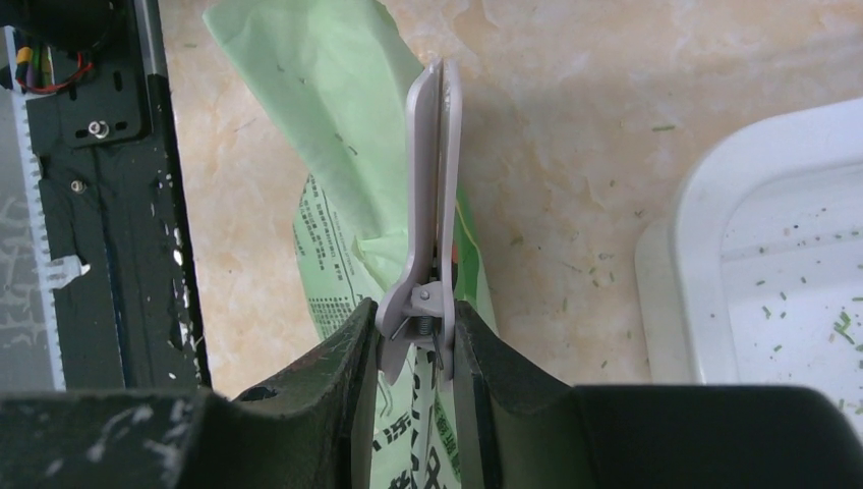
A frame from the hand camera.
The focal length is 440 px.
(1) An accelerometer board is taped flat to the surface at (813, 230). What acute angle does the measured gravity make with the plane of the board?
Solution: Roughly 89°
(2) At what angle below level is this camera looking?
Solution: Roughly 83°
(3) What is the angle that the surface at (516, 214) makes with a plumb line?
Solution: Roughly 90°
